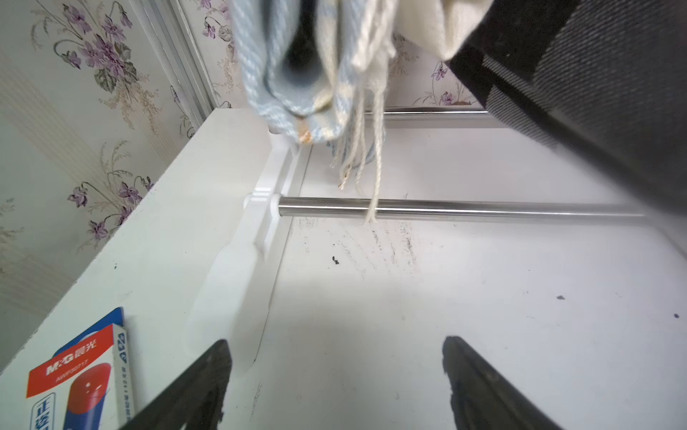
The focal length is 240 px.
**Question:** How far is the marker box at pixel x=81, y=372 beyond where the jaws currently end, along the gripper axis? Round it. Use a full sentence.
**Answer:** The along-axis distance from the fingertips to the marker box at pixel x=81, y=372 works out to 3 cm.

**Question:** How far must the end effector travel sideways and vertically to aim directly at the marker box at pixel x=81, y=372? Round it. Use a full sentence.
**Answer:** Aiming the tool tip at the marker box at pixel x=81, y=372 without moving forward requires 16 cm to the left and 7 cm down.

